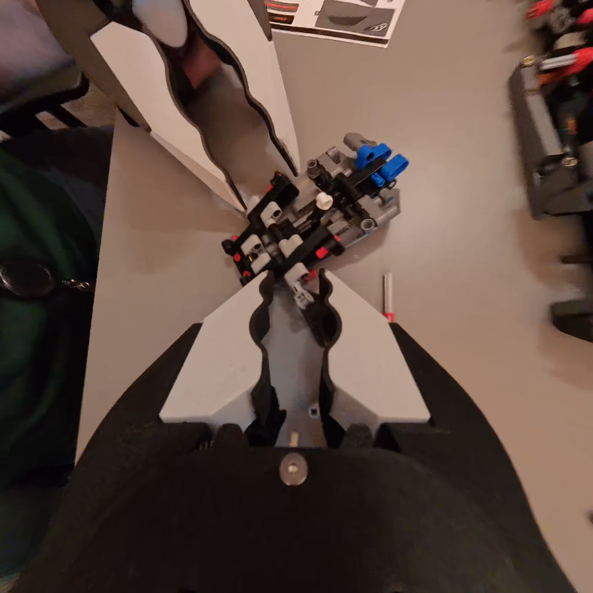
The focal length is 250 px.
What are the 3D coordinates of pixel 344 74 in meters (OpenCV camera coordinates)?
(0.036, -0.168, 0.188)

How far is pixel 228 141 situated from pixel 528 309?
241mm

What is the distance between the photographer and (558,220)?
0.502 ft

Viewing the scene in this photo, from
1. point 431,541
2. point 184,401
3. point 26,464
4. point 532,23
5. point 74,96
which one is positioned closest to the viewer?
point 431,541

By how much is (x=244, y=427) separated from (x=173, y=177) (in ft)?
0.68

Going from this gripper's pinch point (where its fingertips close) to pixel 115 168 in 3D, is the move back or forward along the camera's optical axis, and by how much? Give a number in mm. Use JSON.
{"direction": "forward", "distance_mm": 62}

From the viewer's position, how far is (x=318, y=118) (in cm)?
18.8

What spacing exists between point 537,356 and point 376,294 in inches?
3.83

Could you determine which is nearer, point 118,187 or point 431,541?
point 431,541

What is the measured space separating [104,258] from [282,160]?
0.545ft

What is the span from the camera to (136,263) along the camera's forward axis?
201 mm

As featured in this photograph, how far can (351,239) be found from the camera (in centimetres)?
15.1

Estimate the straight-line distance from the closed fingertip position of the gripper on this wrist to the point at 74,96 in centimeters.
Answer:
42.2

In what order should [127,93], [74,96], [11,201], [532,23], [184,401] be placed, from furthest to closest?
1. [74,96]
2. [11,201]
3. [532,23]
4. [127,93]
5. [184,401]

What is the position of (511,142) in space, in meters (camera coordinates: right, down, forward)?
(0.141, -0.101, 0.163)

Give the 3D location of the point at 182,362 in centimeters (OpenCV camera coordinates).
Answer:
(-3.5, 2.0, 7.6)

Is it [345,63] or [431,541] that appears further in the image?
[345,63]

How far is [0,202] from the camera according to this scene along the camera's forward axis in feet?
0.62

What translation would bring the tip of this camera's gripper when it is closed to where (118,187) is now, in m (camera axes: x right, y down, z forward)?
(-0.152, -0.079, 0.060)

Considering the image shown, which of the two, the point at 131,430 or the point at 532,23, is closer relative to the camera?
the point at 131,430

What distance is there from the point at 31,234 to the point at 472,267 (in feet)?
1.08

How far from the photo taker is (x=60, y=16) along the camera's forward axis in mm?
113

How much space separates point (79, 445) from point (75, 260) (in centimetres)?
15.7

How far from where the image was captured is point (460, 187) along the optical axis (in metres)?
0.17

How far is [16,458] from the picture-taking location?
0.21m

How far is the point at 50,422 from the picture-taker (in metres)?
0.22

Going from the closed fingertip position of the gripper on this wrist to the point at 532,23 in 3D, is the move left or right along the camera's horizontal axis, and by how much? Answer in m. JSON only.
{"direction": "right", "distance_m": 0.159}
